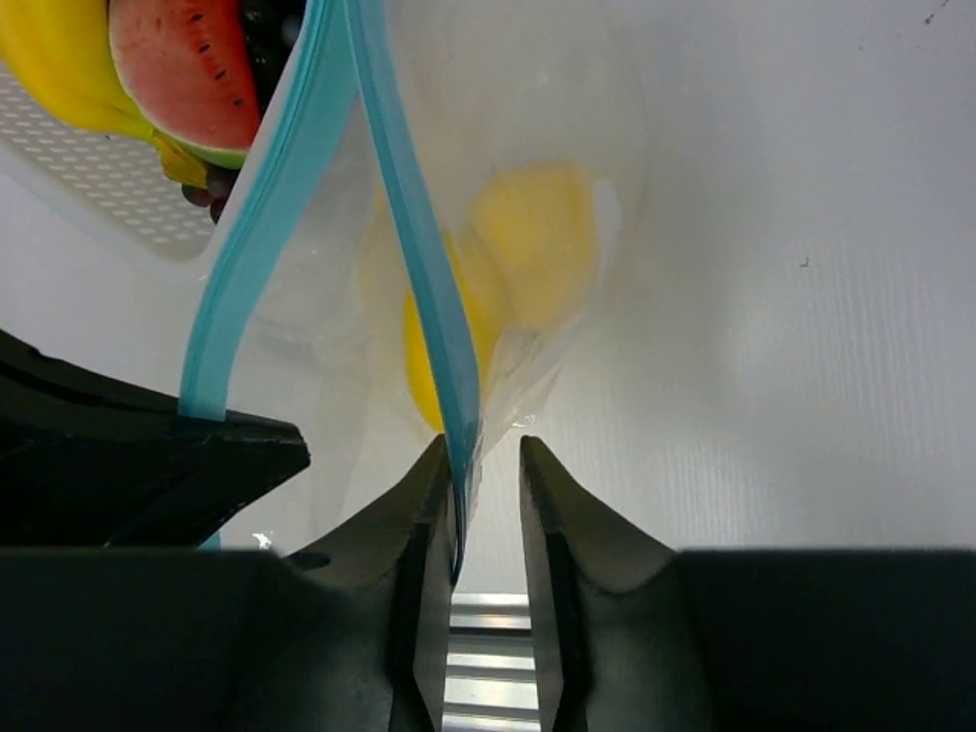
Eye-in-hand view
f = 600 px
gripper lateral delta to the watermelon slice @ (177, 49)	Left 157 millimeters
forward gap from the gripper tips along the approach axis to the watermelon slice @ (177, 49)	235 millimeters
